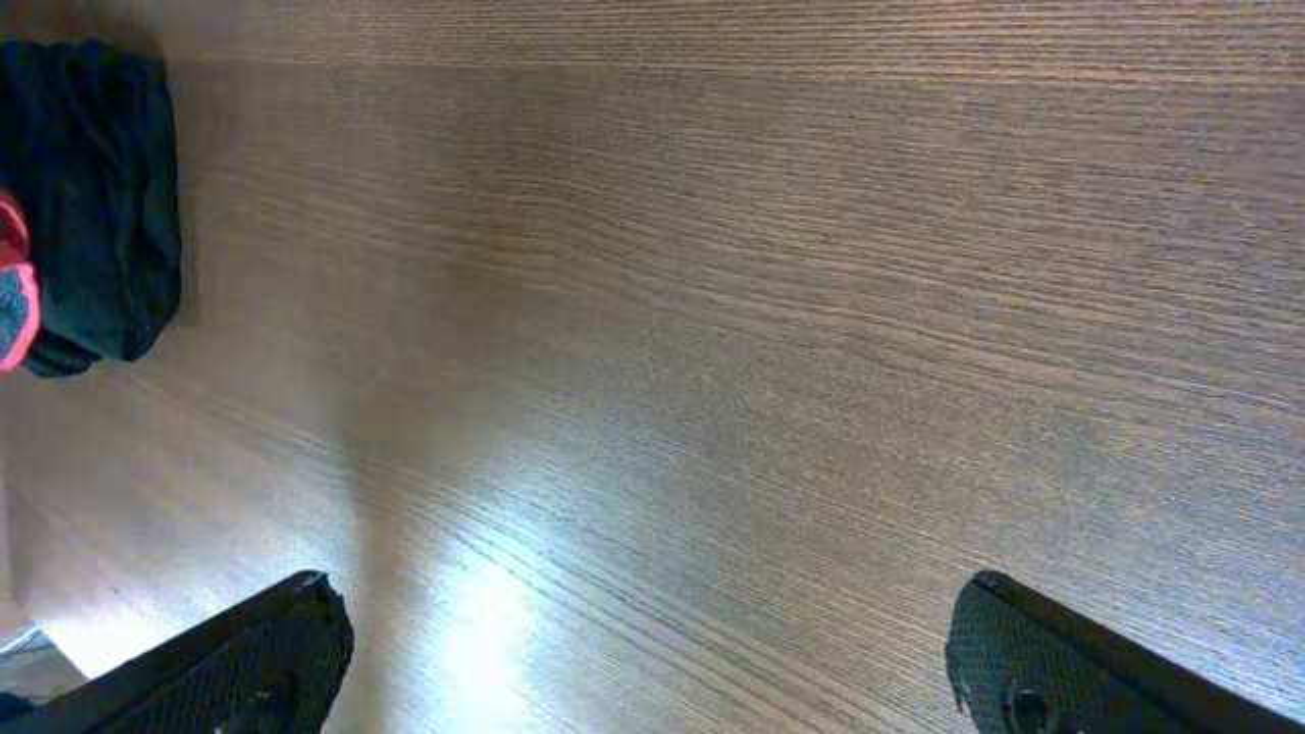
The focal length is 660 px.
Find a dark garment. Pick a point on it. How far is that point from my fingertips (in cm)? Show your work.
Where the fingertips would meet: pixel (645, 608), depth ≈ 9.5 cm
Dark garment: pixel (88, 139), depth ≈ 48.4 cm
Forward = object depth - fingertip depth = 48.4 - 9.5 = 38.9 cm
Right of the fingertips ≈ -41.2 cm
Down from the fingertips ≈ -20.2 cm
Total distance = √(forward² + right² + down²) = √(38.9² + (-41.2)² + (-20.2)²) = 60.2 cm
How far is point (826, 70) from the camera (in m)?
0.255
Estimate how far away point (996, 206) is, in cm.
23.1
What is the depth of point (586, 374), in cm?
33.0
